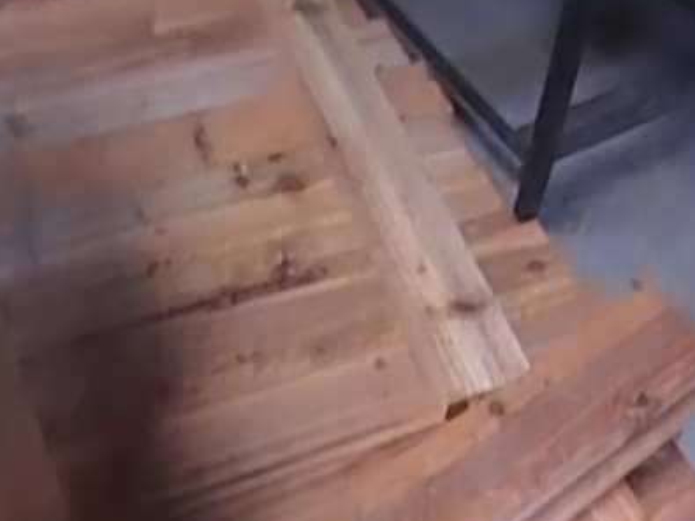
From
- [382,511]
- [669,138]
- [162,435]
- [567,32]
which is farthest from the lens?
[669,138]

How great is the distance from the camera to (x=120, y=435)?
62.4 cm

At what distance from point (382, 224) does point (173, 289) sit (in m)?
0.147

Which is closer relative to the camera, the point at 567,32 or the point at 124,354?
the point at 124,354

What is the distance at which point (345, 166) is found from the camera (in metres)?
0.760

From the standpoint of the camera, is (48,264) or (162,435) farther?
(48,264)

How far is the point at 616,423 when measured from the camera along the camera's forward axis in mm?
582

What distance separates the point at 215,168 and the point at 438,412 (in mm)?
254

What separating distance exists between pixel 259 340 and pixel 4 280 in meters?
0.176

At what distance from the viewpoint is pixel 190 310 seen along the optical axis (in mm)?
684

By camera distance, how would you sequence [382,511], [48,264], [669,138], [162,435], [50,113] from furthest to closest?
[669,138] → [50,113] → [48,264] → [162,435] → [382,511]

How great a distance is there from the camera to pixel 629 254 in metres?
1.257

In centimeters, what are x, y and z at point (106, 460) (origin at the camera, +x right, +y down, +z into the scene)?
(-13.9, 11.4, 61.2)

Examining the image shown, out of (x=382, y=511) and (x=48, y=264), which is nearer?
(x=382, y=511)

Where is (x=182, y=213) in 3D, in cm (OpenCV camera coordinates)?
(-11.8, -3.4, 73.6)

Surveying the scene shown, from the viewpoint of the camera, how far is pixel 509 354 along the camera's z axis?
25.52 inches

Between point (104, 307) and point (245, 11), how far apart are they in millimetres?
322

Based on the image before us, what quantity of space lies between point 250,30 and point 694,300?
64.1cm

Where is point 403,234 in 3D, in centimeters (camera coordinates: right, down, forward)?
(3.9, -1.8, 70.3)

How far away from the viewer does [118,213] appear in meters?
0.733

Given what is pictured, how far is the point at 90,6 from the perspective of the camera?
88.0cm

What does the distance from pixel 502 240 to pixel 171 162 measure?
0.250 metres

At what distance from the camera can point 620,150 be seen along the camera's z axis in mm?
1327
